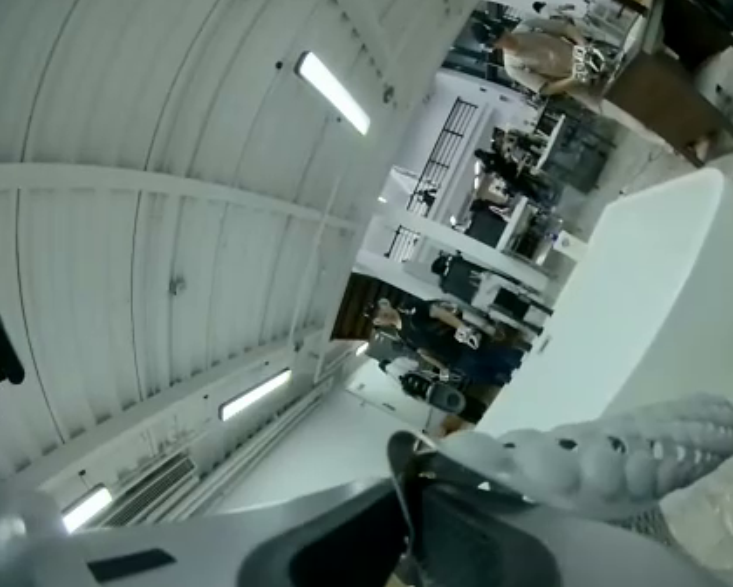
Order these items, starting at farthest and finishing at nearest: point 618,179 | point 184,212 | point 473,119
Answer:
point 473,119, point 618,179, point 184,212

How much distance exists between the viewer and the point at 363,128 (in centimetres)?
259.4

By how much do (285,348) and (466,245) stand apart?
269.7 centimetres

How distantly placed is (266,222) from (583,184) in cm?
370.3

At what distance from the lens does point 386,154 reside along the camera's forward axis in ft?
12.49

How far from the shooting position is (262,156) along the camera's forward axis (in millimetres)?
2145

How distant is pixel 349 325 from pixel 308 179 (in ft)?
9.23

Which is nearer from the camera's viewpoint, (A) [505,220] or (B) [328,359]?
(A) [505,220]

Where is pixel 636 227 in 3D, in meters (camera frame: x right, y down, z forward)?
(0.869, -0.271, 0.616)

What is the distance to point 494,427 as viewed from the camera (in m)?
1.07

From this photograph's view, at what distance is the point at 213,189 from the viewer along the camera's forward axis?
5.837ft

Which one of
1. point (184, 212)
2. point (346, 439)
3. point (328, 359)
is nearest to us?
point (184, 212)

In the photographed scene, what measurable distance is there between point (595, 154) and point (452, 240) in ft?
7.55

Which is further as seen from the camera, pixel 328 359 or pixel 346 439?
pixel 328 359

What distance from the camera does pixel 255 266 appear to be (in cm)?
264.2

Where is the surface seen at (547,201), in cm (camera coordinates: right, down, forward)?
(261.9, -149.6, 340.2)

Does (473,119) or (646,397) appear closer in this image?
(646,397)

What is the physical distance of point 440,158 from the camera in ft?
23.95

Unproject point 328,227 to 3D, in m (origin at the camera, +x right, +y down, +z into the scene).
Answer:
(-0.490, -0.850, 3.496)

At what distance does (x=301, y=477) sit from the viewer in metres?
3.22

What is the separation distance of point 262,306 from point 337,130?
2.08 meters

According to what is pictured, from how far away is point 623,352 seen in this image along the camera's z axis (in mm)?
454

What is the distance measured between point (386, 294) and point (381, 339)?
103.0 centimetres
